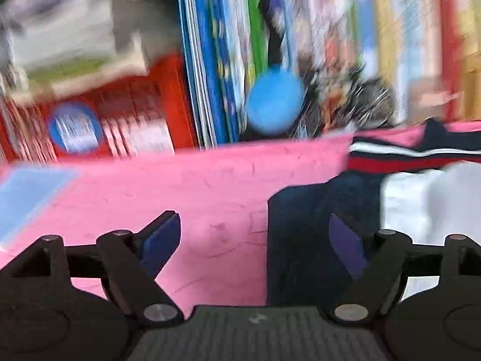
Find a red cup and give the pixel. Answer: red cup not visible
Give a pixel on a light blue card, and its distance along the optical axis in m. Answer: (11, 200), 0.346 meters
